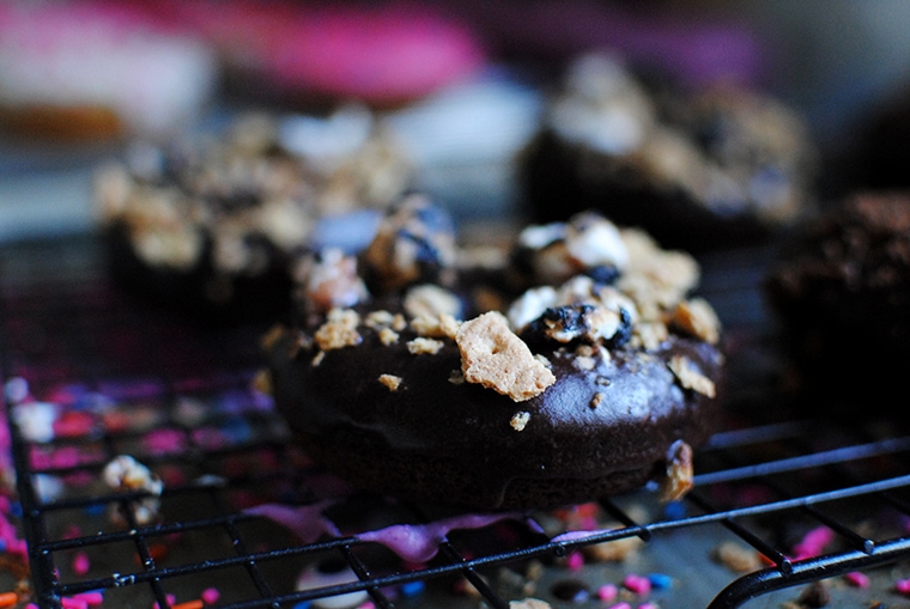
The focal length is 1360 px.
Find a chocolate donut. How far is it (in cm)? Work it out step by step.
Pixel: (508, 373)
Opposite edges: (271, 388), (720, 359)
Size in pixels = sqrt((720 - 271)^2 + (388 - 359)^2) = 450 px
Actual size: about 7.9 cm
Distance from the camera = focal length * actual size / size in pixels = 1360 * 7.9 / 450 = 23.9 cm
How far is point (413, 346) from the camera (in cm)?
23.9
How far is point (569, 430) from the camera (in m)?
0.230
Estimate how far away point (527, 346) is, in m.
0.236
